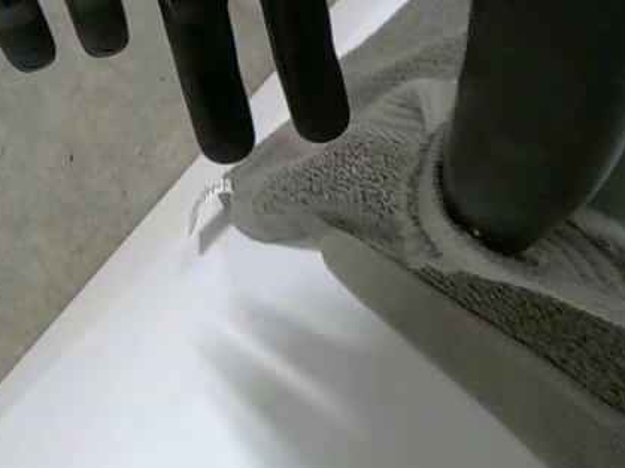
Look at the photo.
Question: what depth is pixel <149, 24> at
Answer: approximately 61.3 centimeters

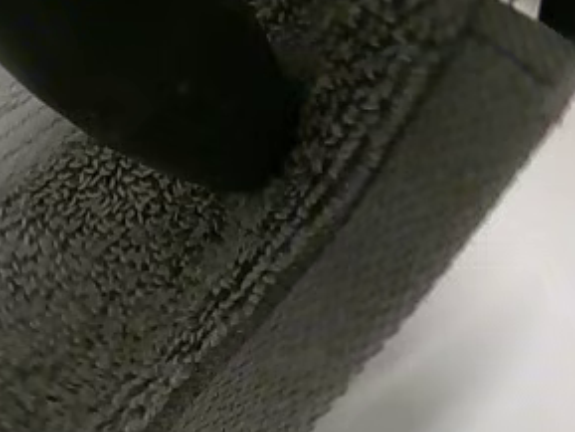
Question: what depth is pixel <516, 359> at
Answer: approximately 36.6 centimeters

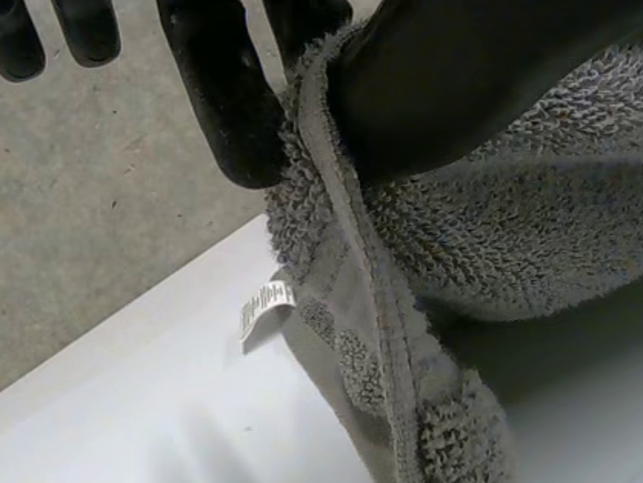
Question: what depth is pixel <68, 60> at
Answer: approximately 59.2 centimeters

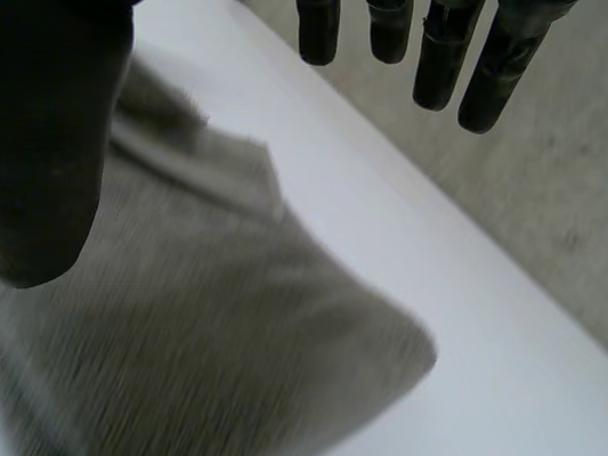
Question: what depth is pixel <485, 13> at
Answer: approximately 63.7 centimeters

